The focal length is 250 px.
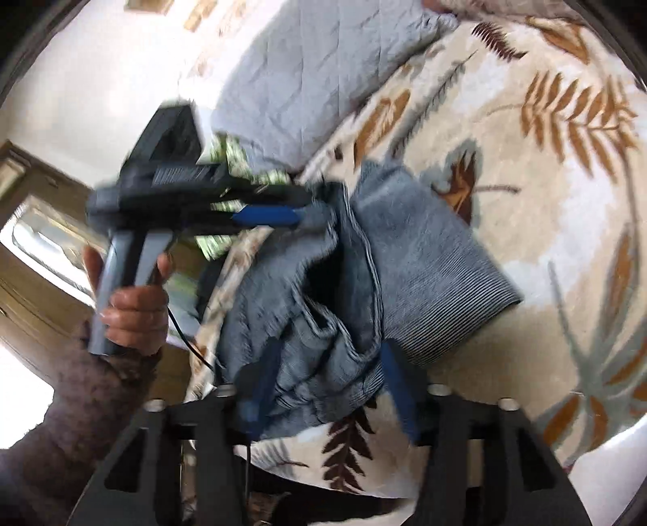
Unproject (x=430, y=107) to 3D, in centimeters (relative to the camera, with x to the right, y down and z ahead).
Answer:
(13.3, -22.0, 24.8)

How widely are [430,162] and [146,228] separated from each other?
0.828 feet

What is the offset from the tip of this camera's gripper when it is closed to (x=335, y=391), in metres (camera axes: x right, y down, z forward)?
(0.004, 0.042, 0.028)

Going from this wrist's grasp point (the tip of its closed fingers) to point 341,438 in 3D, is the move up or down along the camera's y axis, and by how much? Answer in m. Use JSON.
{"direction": "down", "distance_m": 0.085}

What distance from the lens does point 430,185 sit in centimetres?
19.6

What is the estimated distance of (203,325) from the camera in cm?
65.8

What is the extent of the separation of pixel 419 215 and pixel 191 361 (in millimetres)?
796

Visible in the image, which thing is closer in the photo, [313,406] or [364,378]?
[364,378]

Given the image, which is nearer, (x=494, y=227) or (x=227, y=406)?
(x=227, y=406)

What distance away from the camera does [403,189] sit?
0.553 feet

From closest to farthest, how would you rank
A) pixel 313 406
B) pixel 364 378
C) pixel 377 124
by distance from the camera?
1. pixel 364 378
2. pixel 313 406
3. pixel 377 124

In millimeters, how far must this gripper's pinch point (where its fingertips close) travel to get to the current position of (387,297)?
48

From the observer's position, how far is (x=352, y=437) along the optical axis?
0.151m

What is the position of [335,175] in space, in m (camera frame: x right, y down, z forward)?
(0.012, -0.169, 0.393)

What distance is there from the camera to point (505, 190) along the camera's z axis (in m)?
0.128

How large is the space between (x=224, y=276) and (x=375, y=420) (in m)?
0.713

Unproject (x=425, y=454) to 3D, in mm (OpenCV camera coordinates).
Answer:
(53, 97, 102)

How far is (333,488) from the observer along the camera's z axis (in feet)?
0.471

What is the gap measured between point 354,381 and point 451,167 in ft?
0.613

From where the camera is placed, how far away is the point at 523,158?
0.392 ft

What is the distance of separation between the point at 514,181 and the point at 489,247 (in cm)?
5.3

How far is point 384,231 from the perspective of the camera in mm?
173

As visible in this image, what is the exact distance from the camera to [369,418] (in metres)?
0.146

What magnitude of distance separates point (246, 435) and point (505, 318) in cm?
12.6

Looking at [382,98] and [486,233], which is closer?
[486,233]

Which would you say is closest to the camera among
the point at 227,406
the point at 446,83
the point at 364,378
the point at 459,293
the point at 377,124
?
the point at 227,406

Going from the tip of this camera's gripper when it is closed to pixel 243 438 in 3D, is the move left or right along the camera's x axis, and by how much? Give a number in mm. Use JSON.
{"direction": "left", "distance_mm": 28}
